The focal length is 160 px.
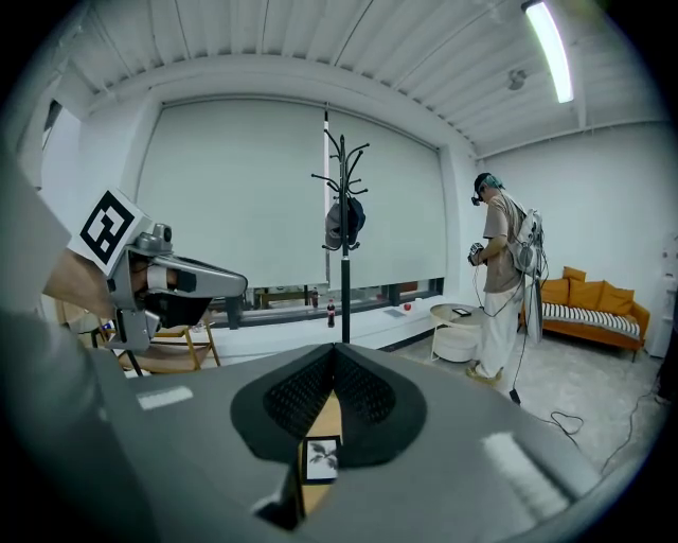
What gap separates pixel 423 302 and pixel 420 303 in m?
0.191

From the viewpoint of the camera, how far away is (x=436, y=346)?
1279mm

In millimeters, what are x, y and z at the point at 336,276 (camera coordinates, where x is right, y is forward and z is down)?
(-23, 1462, 103)

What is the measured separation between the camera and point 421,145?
5.944ft

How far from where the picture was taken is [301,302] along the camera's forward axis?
160.1 centimetres

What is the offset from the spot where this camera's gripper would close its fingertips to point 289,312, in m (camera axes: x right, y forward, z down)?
(-0.475, 1.392, 0.411)

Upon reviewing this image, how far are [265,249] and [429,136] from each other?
2.569 metres

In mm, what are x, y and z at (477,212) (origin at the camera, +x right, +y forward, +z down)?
(2196, 2009, -832)

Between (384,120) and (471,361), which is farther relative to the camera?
(384,120)

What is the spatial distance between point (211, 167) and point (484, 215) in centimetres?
373.2

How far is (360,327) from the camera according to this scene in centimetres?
135.0

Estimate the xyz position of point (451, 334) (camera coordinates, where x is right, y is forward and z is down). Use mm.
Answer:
(1143, 1350, 705)

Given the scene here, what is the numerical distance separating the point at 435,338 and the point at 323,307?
1.173m

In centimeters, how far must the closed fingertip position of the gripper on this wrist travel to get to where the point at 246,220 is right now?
134.6

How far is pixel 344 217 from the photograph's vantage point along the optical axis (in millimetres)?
891

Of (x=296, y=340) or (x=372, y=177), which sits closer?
(x=296, y=340)

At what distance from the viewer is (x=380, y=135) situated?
1556mm

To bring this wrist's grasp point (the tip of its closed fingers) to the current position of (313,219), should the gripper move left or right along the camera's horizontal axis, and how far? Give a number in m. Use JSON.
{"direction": "left", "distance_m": 0.218}

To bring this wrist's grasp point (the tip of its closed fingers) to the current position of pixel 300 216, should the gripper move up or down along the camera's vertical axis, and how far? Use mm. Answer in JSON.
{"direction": "up", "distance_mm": 464}

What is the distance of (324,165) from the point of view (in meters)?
1.358

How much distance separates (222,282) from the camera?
0.152 meters

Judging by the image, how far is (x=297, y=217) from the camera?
1.306m

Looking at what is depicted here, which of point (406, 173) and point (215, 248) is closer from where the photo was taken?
point (215, 248)

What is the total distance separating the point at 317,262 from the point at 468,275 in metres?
2.136

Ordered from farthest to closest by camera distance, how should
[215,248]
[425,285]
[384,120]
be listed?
[425,285] → [384,120] → [215,248]

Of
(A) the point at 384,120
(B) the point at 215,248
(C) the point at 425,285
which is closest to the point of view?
(B) the point at 215,248

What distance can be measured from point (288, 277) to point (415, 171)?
197.2 cm
